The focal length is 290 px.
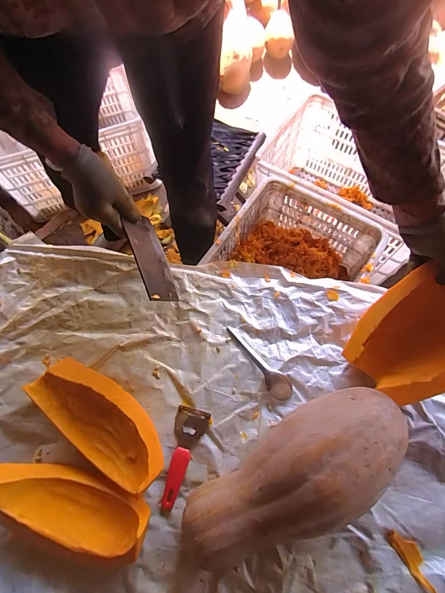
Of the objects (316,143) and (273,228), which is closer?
(273,228)

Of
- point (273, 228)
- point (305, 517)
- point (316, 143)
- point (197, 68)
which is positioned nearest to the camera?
point (305, 517)

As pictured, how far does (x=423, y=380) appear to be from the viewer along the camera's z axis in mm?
426

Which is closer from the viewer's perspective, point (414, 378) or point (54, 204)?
point (414, 378)

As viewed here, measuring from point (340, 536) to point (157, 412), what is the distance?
0.336m

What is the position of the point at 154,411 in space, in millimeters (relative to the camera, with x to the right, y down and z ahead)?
(-118, 202, 516)

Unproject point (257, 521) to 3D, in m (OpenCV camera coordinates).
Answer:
(0.043, 0.280, 0.367)

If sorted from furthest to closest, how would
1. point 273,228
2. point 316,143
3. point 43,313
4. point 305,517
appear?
point 316,143 > point 273,228 > point 43,313 > point 305,517

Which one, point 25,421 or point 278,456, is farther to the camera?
point 25,421

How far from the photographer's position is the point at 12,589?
0.422 m

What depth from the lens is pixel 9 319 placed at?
1.880ft

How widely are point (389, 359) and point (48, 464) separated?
1.908 feet

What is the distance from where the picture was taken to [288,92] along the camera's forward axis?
4.510 ft

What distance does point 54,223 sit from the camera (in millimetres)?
1124

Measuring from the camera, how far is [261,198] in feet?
2.745

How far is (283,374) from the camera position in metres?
0.532

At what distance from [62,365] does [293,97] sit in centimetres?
148.6

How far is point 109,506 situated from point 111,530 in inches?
1.33

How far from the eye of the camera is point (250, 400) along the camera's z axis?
52.2cm

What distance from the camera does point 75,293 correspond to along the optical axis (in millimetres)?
606

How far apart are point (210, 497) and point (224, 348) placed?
0.778 ft

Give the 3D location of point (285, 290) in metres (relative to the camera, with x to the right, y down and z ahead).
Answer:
(0.128, -0.013, 0.594)

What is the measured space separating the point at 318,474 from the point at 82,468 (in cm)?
38.0
